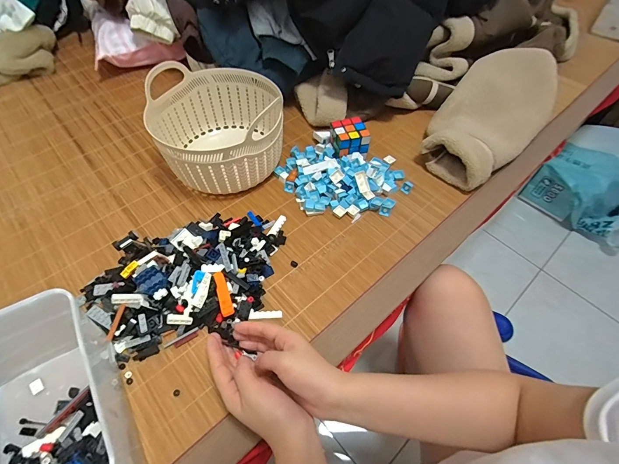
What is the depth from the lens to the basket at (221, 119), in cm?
58.5
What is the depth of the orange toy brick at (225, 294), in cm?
45.3
